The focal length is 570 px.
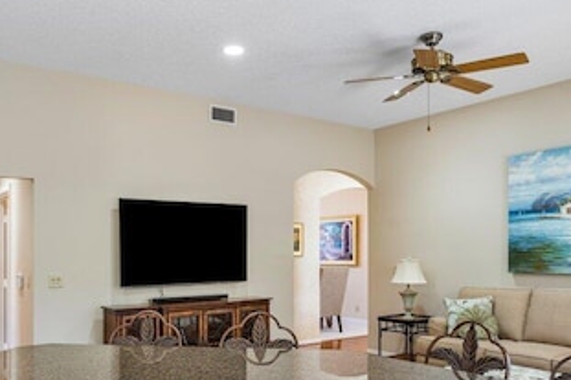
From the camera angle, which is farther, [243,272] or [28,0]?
[243,272]

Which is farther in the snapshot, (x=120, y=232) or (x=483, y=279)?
(x=483, y=279)

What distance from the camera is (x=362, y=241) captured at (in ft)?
33.9

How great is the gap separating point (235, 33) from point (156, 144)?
61.4 inches

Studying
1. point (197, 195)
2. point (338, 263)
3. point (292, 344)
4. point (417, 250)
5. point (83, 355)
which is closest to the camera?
point (83, 355)

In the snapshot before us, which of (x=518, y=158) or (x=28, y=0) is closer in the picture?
(x=28, y=0)

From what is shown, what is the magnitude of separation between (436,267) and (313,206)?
2605 mm

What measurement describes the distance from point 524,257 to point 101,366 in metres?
4.44

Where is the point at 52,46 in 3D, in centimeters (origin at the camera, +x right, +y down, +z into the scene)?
(-169, -101, 416)

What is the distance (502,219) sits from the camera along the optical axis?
569cm

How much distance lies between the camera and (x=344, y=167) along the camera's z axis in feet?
21.8

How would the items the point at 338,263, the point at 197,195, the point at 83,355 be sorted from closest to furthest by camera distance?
the point at 83,355 < the point at 197,195 < the point at 338,263

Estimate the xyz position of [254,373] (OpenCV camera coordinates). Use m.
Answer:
(-0.11, 0.65, 1.95)

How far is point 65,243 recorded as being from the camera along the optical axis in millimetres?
4576

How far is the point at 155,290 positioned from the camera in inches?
200

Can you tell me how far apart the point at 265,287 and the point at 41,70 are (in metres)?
2.89

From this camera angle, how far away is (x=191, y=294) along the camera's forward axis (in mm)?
5276

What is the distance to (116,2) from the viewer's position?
351cm

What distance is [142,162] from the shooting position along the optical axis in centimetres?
508

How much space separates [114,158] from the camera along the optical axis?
4925 mm

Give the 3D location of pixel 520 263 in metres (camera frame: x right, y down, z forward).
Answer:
(2.18, 0.71, 5.43)

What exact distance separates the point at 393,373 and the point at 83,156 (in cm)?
360

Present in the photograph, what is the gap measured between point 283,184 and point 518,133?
231cm
